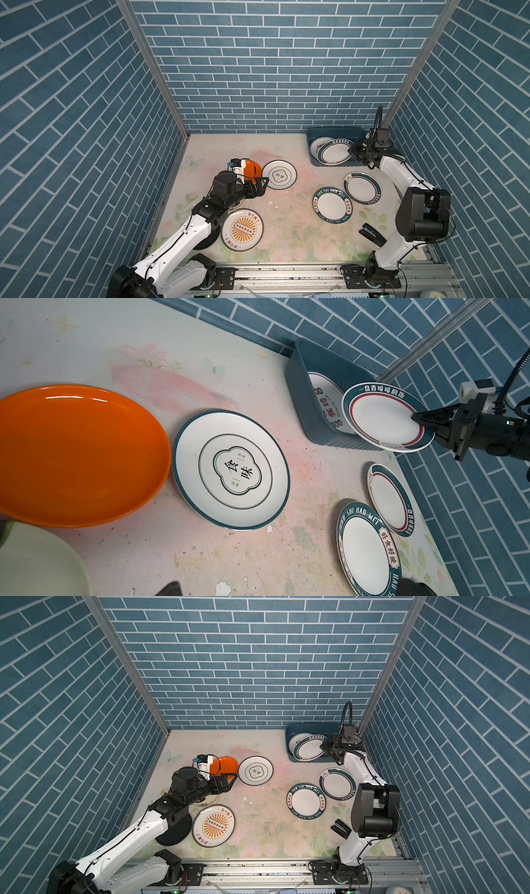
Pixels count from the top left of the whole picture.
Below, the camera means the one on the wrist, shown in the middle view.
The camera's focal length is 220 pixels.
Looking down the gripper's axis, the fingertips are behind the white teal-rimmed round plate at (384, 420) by 35.4 cm.
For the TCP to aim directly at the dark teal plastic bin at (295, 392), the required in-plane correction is 2.2 cm to the right and 0.2 cm up.
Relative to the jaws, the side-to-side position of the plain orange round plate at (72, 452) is 22.0 cm to the left.
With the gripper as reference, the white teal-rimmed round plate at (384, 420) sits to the right.
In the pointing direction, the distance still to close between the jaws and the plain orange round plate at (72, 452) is 14.8 cm.
